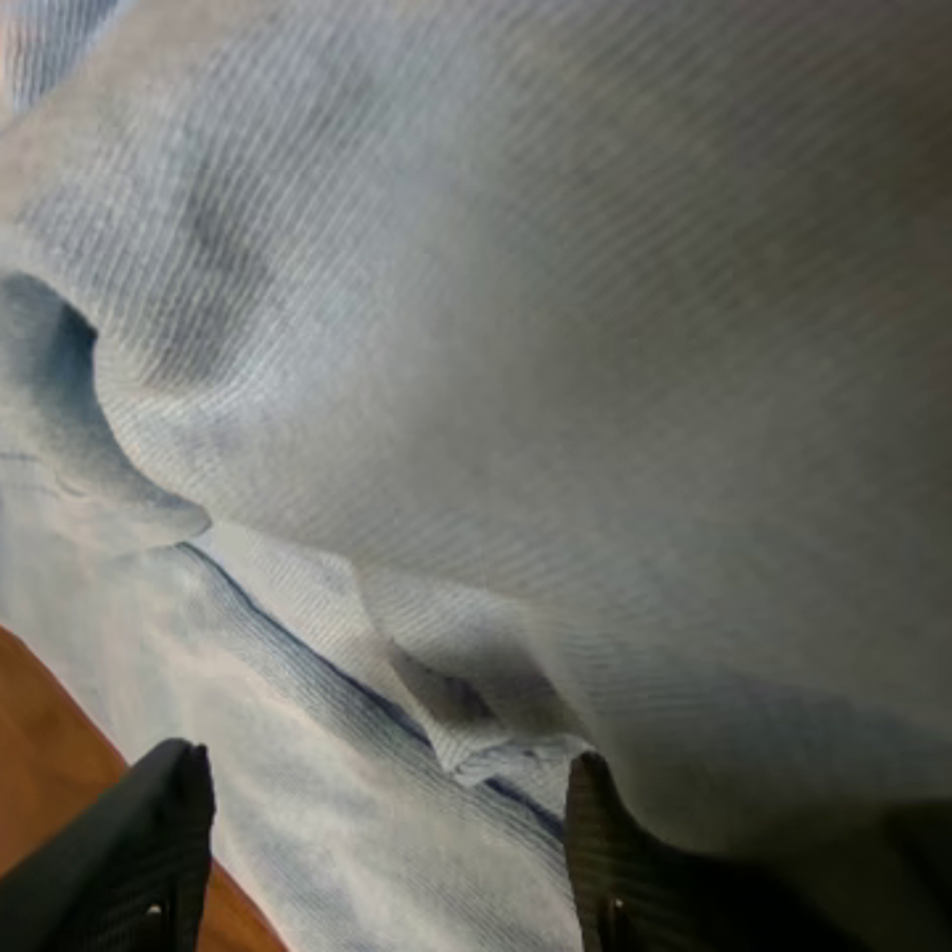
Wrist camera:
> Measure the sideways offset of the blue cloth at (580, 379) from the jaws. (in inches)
Right: 0.6 inches.
